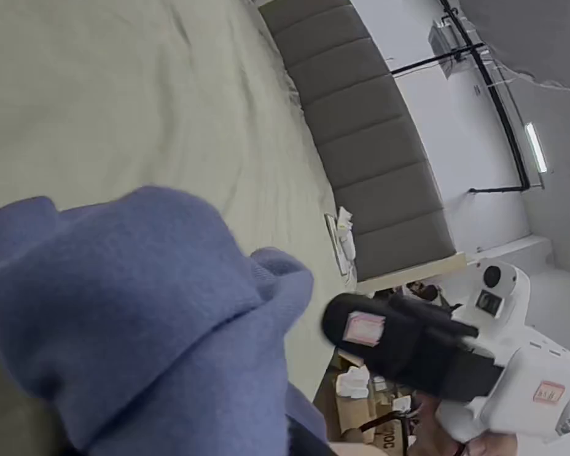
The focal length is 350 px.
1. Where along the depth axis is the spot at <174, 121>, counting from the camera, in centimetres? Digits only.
24.0
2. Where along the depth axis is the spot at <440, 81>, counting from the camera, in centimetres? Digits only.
662.0
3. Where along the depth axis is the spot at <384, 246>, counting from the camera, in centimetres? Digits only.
115.1
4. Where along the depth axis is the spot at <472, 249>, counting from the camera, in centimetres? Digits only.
667.9
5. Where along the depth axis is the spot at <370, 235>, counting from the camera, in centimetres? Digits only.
116.0
